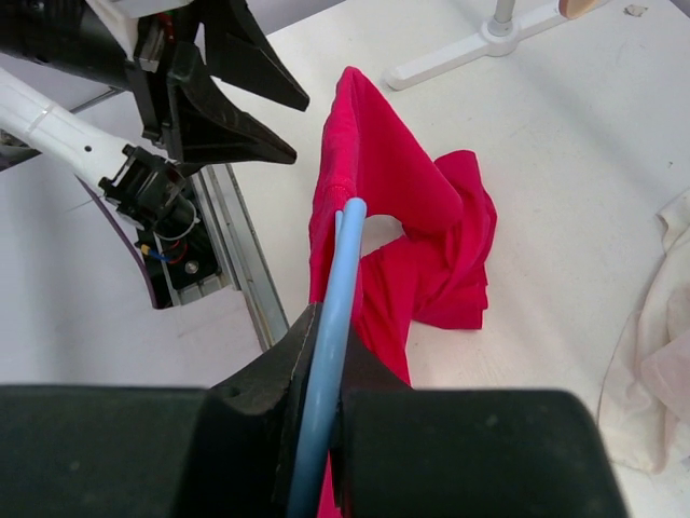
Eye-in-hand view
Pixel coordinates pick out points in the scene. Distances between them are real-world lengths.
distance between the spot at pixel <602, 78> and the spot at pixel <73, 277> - 81.7 centimeters.
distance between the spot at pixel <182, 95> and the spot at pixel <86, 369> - 48.4 centimeters.
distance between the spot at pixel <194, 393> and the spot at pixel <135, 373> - 59.3 centimeters.
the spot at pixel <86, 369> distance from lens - 56.2 centimeters.
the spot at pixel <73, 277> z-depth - 61.6 centimeters.
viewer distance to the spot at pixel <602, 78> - 59.4 centimeters.
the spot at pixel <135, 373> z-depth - 54.8 centimeters.
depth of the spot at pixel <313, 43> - 70.0 centimeters.
